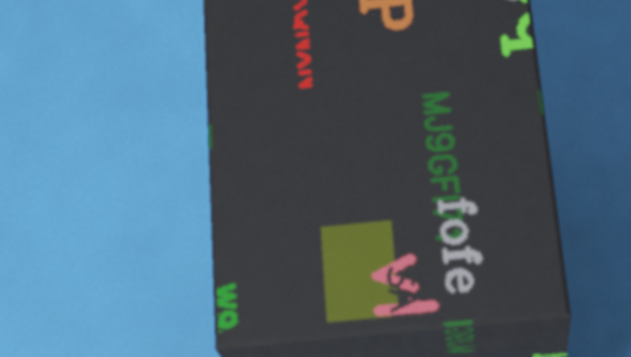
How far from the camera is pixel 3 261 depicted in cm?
44.0

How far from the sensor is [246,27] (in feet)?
0.920

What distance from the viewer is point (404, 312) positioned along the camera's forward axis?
0.257 m

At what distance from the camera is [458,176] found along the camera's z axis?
0.264m

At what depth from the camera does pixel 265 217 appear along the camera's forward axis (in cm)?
26.6

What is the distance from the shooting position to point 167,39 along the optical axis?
46.1 centimetres

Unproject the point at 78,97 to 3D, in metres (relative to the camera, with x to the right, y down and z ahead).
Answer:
(-0.071, -0.024, 0.457)

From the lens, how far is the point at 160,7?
1.527 ft

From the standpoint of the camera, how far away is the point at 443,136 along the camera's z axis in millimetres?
268

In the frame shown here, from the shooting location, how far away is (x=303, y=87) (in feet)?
0.900
